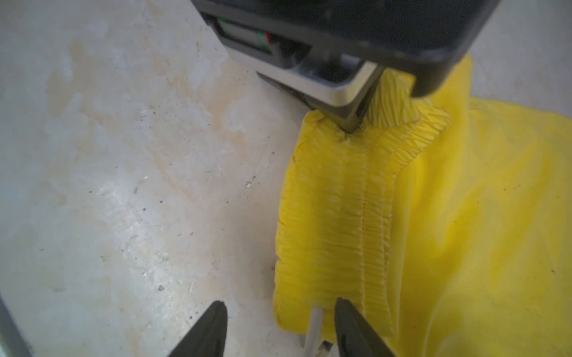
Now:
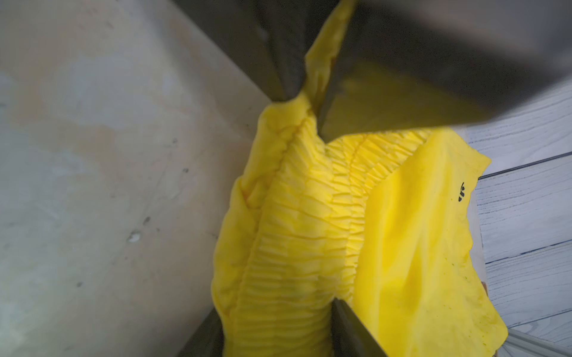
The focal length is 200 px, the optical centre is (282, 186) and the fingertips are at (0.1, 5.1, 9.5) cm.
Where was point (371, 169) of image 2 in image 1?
[392, 153]
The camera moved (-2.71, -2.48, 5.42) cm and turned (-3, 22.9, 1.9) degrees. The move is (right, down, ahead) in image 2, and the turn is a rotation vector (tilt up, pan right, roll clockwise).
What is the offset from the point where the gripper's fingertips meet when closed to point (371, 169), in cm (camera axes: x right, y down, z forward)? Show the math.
In image 1: (392, 153)
Lens distortion: small
With the camera's turn undone = (392, 153) rotated by (3, -22.9, -1.9) degrees = (302, 145)
Disparity in x = 302 - 371 = -69 px
Pixels from centre = 302 - 282 = 20 px
Depth = (focal length * move right - pixels from centre * move ahead) / disparity = (200 * (-2.71) - 20 * 5.42) / (-69) = (-542 - 108.4) / (-69) = -650.4 / (-69) = 9.4 cm
Right of the camera = (x - centre x) * depth / focal length = (371 - 282) * 9.4 / 200 = 4.2 cm
Down from the camera = (y - centre y) * depth / focal length = (169 - 186) * 9.4 / 200 = -0.8 cm
From the fingertips = (right, down, depth) - fingertips = (4.2, -0.8, 9.4) - (0.1, 5.1, 9.5) = (4.1, -5.9, -0.1) cm
Between the fingers? no
